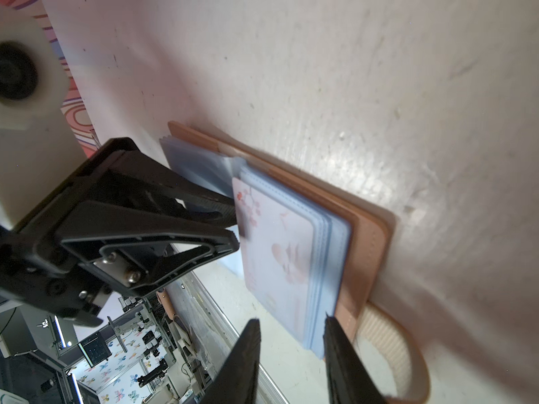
Q: if the gripper stays where it is, does the beige strap near column 395, row 349 have to go left to line up with it? Write 1 for yes and 0 for no.
A: 1
Q: If the robot picked up the credit card near column 279, row 245, would it need to carry it left or right to reach the card holder near column 366, row 238?
A: Right.
Q: Is the sleeve near column 331, row 245 located right or left of the gripper in the camera view?
A: Right.
Q: With respect to the image's vertical axis, is the sleeve near column 331, row 245 displaced down or up from the beige strap near column 395, row 349?
A: Up.
